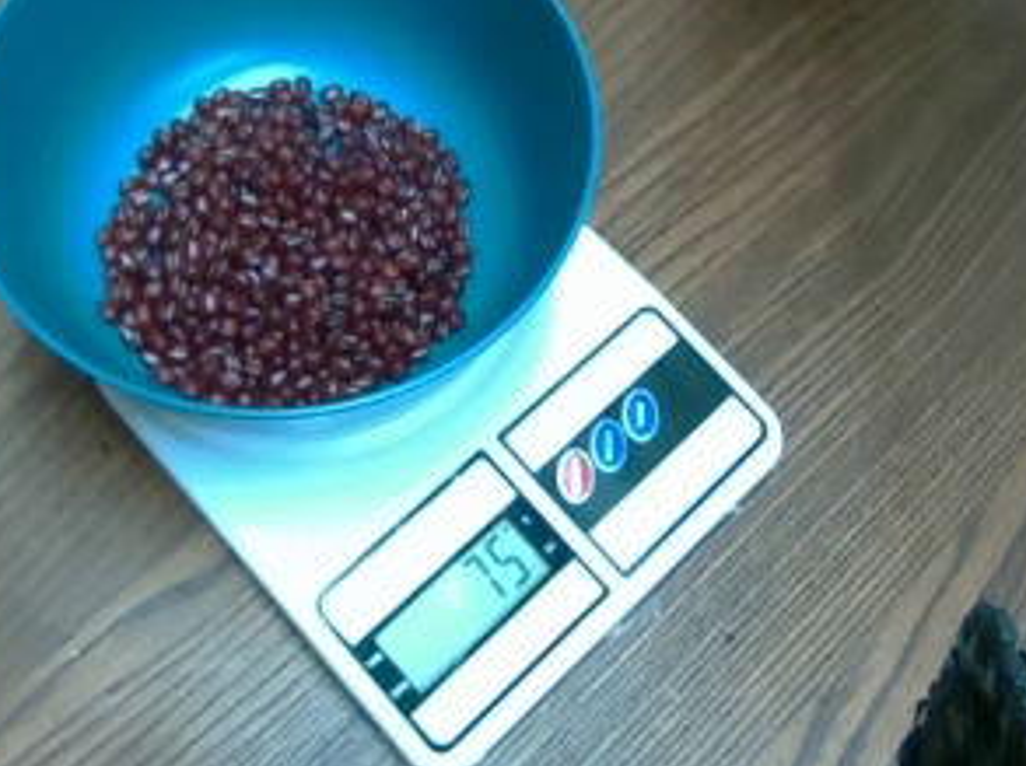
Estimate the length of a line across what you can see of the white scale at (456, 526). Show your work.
Actual size ≈ 15.2 cm
Edges: (271, 596), (643, 278)
Size in pixels = √((643 − 271)² + (596 − 278)²) = 489 px
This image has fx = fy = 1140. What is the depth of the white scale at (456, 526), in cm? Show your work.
Depth = focal length × actual size ÷ size in pixels = 1140 × 15.2 ÷ 489 = 35.4 cm
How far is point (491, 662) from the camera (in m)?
0.320
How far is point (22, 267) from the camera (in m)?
0.301
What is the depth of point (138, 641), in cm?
33.5
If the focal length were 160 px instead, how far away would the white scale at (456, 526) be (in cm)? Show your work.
Depth = focal length × actual size ÷ size in pixels = 160 × 15.2 ÷ 489 = 5.0 cm
